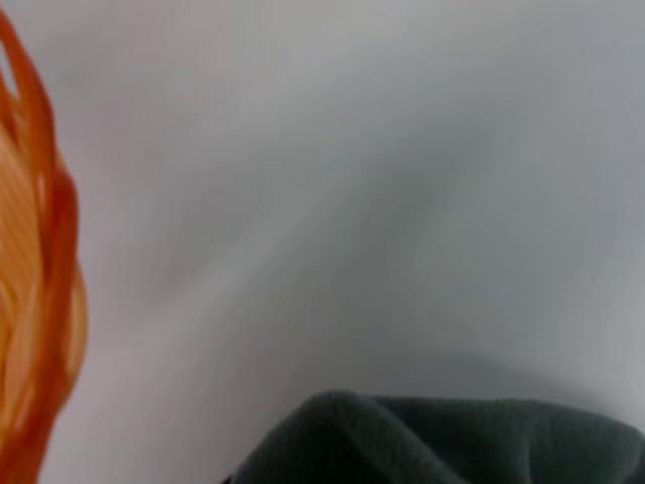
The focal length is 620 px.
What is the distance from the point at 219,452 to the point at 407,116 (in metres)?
0.154

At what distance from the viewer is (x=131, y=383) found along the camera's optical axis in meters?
0.243

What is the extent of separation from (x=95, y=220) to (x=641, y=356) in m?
0.223

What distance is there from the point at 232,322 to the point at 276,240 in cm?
3.7

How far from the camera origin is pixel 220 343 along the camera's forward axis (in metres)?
0.246

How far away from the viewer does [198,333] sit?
0.247 meters

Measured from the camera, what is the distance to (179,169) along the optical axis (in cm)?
25.6

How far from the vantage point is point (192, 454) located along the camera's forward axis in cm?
24.0

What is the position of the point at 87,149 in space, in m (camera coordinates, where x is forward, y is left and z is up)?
(0.256, 0.089, 0.035)

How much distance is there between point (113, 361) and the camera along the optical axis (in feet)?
0.802

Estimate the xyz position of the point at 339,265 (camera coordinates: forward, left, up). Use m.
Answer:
(0.252, -0.014, -0.012)

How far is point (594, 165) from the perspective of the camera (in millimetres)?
260

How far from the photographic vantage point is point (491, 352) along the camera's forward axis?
248mm

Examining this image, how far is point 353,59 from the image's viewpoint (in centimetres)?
26.4

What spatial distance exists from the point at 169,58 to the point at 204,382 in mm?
133

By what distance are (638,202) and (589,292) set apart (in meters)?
0.043

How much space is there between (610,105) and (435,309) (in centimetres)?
11.3

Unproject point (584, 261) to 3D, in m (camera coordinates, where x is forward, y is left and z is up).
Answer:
(0.254, -0.112, -0.010)
